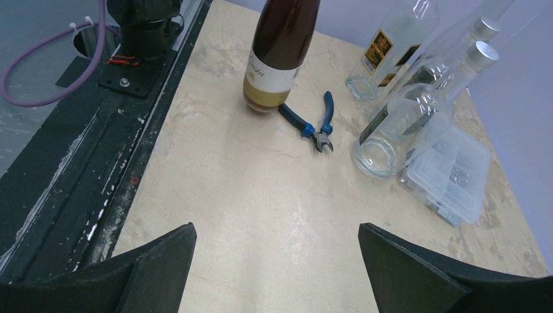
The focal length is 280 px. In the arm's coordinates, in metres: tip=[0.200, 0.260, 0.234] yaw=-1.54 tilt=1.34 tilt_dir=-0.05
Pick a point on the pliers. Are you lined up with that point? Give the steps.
Pliers: pixel (319, 137)
Going straight down, the gripper lands at: (218, 296)
Offset right in the image ≈ 0.141 m
Offset up in the image ≈ 0.249 m
Image right, in the arm's axes = (cos(yaw), sin(yaw)) = (cos(-1.54), sin(-1.54)) = (0.031, -1.000)
Image up, in the arm's axes = (-sin(yaw), cos(yaw)) = (1.000, 0.031)
Move = offset right × image right + offset up × image up = 0.141 × (0.031, -1.000) + 0.249 × (1.000, 0.031) = (0.253, -0.133) m
Goal = tip + move = (0.200, 0.260) + (0.253, -0.133) = (0.453, 0.127) m
Length of the move = √(0.253² + (-0.133)²) = 0.286 m
Lined up (within 0.02 m)? 0.286 ≥ 0.02, so no
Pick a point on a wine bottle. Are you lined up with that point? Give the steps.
Wine bottle: pixel (285, 29)
Going straight down, the gripper lands at: (218, 296)
Offset right in the image ≈ 0.025 m
Offset up in the image ≈ 0.264 m
Image right, in the arm's axes = (cos(yaw), sin(yaw)) = (cos(-1.54), sin(-1.54)) = (0.031, -1.000)
Image up, in the arm's axes = (-sin(yaw), cos(yaw)) = (1.000, 0.031)
Move = offset right × image right + offset up × image up = 0.025 × (0.031, -1.000) + 0.264 × (1.000, 0.031) = (0.265, -0.017) m
Goal = tip + move = (0.200, 0.260) + (0.265, -0.017) = (0.465, 0.243) m
Length of the move = √(0.265² + (-0.017)²) = 0.266 m
Lined up (within 0.02 m)? 0.266 ≥ 0.02, so no
